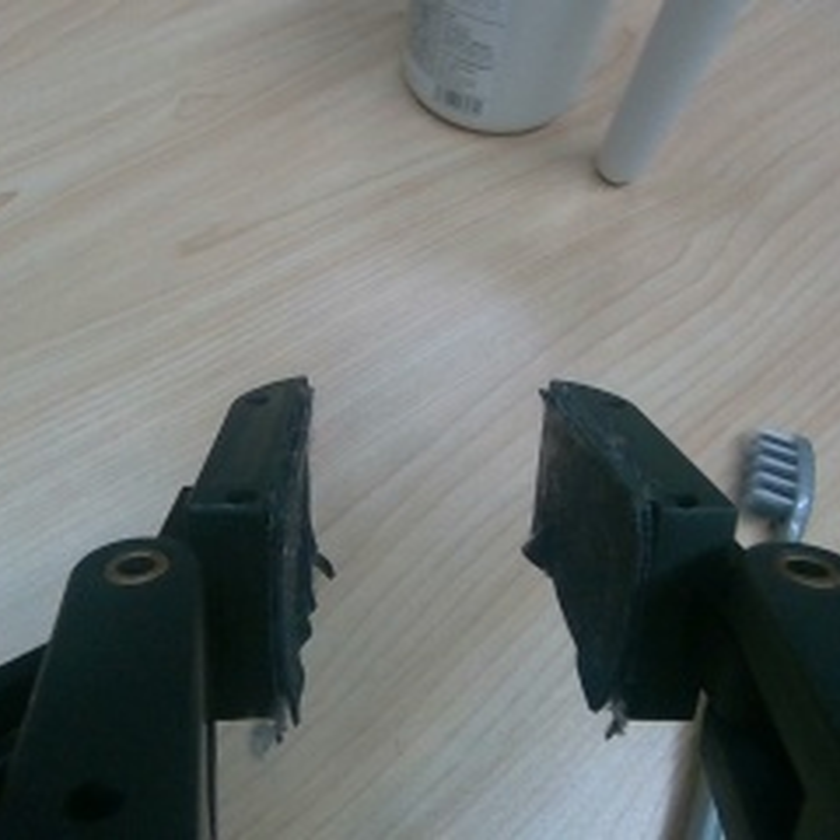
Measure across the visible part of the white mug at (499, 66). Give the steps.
Physical size: about 6.6 cm
Edges: (407, 66), (593, 66)
Size in the image = 593 - 407 = 186 px
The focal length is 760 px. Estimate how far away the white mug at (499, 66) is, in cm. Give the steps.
Depth = focal length * physical size / size in the image = 760 * 6.6 / 186 = 27.0 cm
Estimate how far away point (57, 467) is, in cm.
21.7
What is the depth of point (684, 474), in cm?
8.1
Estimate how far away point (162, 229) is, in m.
0.257
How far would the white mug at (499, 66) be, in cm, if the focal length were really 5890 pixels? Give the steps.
Depth = focal length * physical size / size in the image = 5890 * 6.6 / 186 = 209.0 cm
